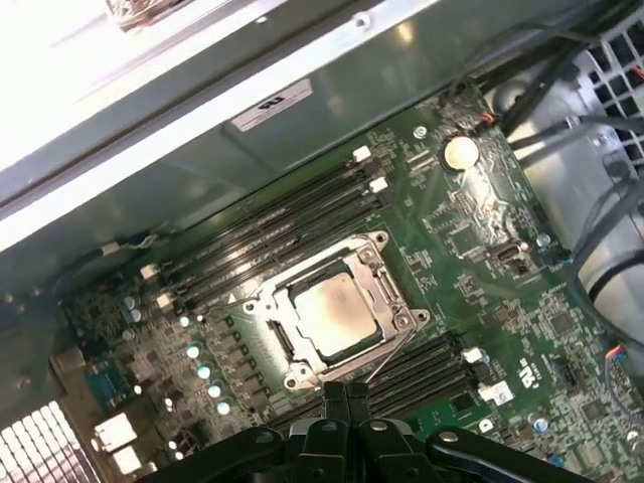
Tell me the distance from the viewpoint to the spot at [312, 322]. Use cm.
24.7 cm
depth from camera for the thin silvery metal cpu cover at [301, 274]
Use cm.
25.1 cm
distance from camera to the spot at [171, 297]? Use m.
0.244 m
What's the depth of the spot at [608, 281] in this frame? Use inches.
9.6 in
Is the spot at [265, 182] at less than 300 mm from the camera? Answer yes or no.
yes
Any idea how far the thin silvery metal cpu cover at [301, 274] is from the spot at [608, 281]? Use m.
0.190 m
